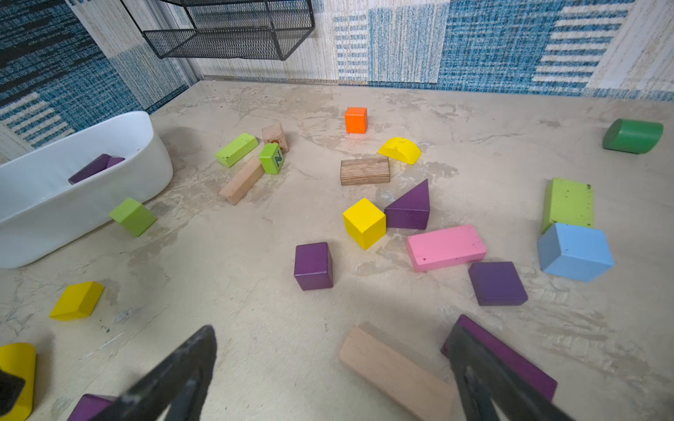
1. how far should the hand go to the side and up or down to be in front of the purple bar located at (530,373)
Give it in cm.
right: 12.5 centimeters, down: 6.7 centimeters
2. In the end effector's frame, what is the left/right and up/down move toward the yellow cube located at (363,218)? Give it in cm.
right: 2.7 centimeters, down: 2.1 centimeters
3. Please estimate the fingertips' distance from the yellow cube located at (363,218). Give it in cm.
14.1 centimeters
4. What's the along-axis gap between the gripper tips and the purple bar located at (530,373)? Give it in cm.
2.9 centimeters
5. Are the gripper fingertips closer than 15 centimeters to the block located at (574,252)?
no
